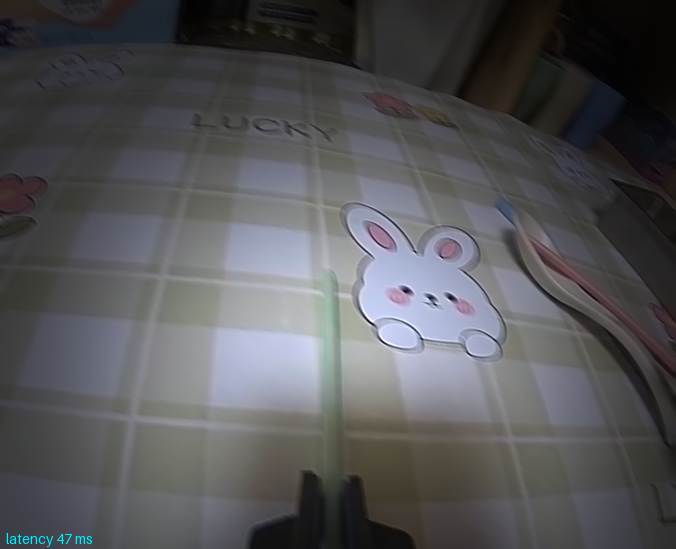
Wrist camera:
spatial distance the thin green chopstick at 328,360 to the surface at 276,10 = 62.5 centimeters
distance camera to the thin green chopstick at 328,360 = 15.9 centimeters
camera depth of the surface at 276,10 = 60.6 centimeters
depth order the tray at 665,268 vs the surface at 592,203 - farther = the surface at 592,203
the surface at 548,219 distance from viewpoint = 30.1 centimeters
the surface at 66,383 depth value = 12.5 centimeters
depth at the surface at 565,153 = 44.9 centimeters
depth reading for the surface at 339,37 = 61.2 centimeters
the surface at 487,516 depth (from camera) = 12.9 centimeters
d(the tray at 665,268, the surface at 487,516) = 24.9 centimeters
